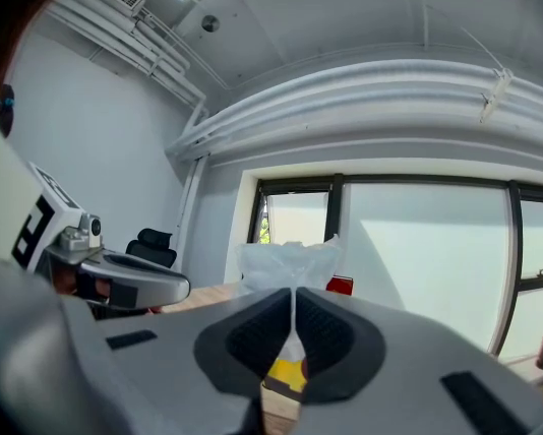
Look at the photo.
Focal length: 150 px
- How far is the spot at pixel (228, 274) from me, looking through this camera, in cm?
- Relative to the camera, the spot at pixel (228, 274) sits at a depth of 151.3 centimeters.
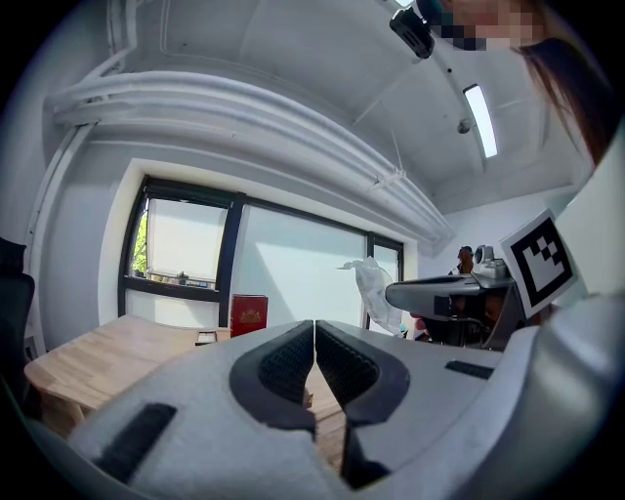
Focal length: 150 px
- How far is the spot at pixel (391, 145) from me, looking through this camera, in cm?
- Relative to the camera, the spot at pixel (391, 145) sits at a depth of 197.2 centimeters.
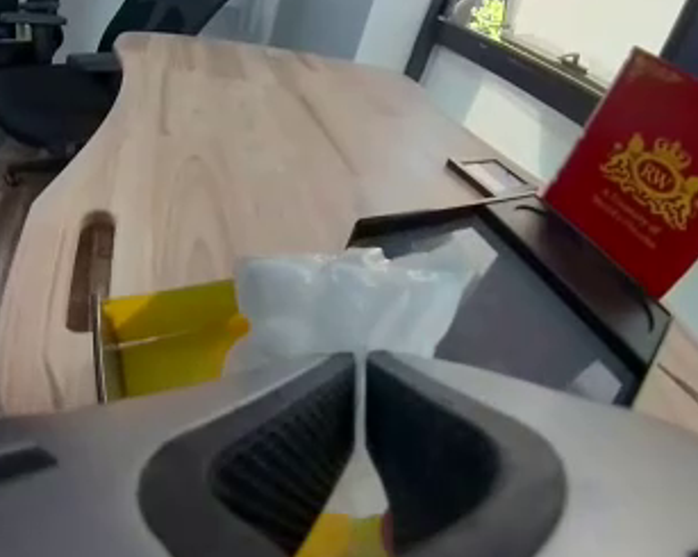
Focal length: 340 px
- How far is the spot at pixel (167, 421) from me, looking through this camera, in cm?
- Relative to the camera, the spot at pixel (167, 421) sits at a depth of 6.4 centimeters.
